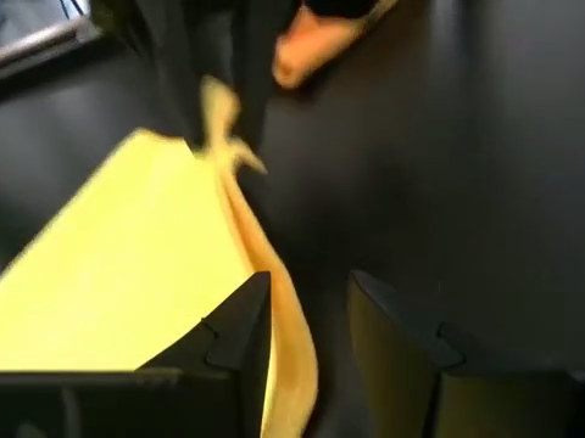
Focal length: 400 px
- Is the fingertip distance to the yellow towel @ column 151, row 245 shorter than 9 inches?
- yes
